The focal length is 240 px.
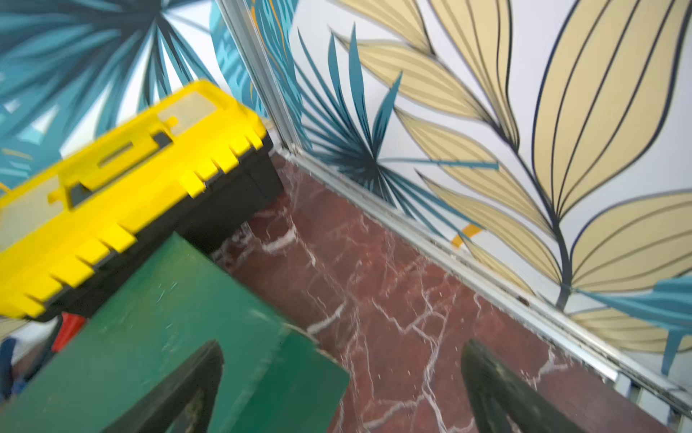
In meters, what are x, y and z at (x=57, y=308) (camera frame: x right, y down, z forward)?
(-0.334, 0.105, 0.286)

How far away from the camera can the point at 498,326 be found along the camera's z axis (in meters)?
0.29

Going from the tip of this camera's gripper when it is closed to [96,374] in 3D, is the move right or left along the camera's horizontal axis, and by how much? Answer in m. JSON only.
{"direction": "left", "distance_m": 0.242}

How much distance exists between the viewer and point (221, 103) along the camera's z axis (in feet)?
1.16

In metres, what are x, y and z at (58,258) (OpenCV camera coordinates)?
(-0.317, 0.048, 0.272)

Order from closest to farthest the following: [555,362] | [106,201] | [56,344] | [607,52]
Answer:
[607,52] < [555,362] < [106,201] < [56,344]

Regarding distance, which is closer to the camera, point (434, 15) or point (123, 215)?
point (434, 15)

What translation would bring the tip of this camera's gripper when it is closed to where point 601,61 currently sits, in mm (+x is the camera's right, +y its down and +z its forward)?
(167, -140, 60)

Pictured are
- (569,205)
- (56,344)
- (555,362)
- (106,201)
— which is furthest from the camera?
(56,344)

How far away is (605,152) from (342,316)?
11.91 inches

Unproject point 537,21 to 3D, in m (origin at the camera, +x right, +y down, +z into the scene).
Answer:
(0.134, -0.121, 0.164)

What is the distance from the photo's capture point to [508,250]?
321 mm

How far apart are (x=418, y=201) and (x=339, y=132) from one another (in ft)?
0.59

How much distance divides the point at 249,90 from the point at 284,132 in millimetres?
112

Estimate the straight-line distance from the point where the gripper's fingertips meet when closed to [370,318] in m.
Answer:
0.25

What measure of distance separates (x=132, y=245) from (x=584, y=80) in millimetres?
475

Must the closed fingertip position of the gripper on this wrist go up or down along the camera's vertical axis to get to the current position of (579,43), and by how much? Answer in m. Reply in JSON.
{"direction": "up", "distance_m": 0.153}

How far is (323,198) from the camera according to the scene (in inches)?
17.89

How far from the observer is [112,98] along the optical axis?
36.9cm

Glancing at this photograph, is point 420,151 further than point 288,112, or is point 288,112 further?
point 288,112

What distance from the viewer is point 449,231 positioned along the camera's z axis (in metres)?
0.39

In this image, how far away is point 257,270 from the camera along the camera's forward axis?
1.305ft

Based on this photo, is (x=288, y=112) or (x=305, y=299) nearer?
(x=305, y=299)

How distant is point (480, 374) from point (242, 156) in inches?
13.80

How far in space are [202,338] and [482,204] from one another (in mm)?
336

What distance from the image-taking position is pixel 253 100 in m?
0.51

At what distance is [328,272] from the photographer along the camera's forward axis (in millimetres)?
372
